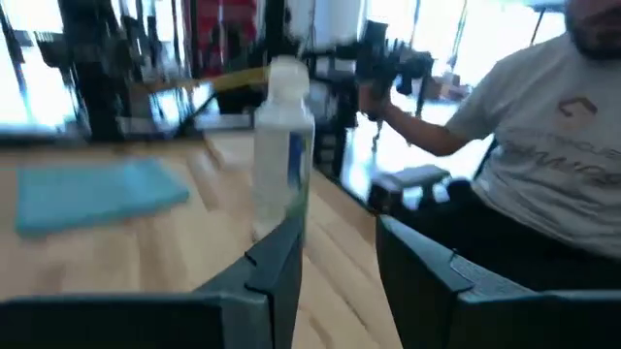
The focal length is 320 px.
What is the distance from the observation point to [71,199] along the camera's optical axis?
45.0 centimetres

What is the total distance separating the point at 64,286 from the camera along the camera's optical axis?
0.315m

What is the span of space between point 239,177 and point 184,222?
0.169 metres

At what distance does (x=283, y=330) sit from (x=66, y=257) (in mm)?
397

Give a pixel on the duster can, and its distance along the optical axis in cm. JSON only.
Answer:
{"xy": [284, 144], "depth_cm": 34.3}

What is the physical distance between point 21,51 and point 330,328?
0.569 metres

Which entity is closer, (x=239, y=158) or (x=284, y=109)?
(x=284, y=109)

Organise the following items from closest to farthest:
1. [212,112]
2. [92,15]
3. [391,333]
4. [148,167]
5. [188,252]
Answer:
[391,333] → [188,252] → [92,15] → [148,167] → [212,112]

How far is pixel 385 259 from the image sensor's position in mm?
92

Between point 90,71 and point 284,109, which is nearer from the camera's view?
point 284,109

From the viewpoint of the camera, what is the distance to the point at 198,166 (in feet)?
2.073

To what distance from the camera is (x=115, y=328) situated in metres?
0.035

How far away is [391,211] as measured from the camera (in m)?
0.462

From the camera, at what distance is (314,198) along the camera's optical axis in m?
0.532

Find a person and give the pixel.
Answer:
(543, 144)

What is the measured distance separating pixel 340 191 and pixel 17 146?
25.55 inches

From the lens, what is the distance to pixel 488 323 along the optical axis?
0.049 metres

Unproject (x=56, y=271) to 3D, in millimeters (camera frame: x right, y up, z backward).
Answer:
(-274, -101, -333)

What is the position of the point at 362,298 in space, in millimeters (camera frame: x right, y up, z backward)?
(54, -130, -339)
